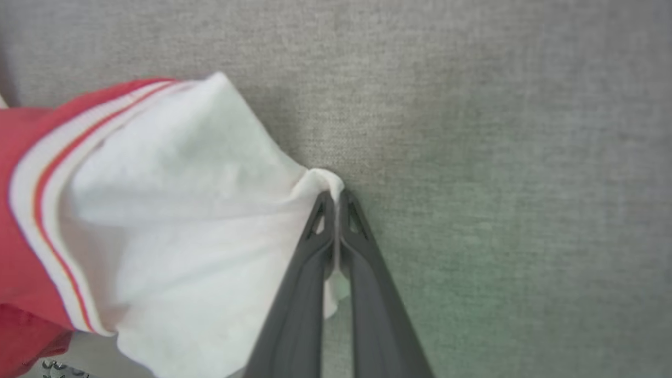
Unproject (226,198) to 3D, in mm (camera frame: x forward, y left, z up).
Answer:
(89, 37, -3)

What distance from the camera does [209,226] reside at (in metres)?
0.10

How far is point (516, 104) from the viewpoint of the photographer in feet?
0.27

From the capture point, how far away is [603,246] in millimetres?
84

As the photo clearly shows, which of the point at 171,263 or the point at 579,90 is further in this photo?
the point at 171,263

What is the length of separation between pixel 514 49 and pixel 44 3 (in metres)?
0.20

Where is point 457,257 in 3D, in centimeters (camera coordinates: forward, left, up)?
(9.4, -4.3, -2.4)

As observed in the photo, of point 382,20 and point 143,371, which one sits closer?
point 382,20

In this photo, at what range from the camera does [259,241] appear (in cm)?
9.7

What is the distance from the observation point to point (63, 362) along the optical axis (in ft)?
0.50

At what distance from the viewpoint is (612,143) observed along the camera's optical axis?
79 mm

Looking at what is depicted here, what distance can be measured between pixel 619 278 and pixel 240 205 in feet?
0.42

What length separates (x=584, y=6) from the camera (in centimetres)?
7.6

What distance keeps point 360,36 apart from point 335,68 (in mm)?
13

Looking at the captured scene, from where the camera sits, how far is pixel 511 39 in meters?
0.08

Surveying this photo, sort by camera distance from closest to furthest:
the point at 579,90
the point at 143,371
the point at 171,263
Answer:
the point at 579,90 < the point at 171,263 < the point at 143,371

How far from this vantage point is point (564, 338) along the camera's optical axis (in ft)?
0.30

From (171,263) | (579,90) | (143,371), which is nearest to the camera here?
(579,90)

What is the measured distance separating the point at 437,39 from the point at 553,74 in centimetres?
3.7

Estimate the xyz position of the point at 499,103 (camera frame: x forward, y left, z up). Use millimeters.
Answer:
(83, -52, 27)

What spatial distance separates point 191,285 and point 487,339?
0.11 metres

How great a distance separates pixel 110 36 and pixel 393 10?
0.12m
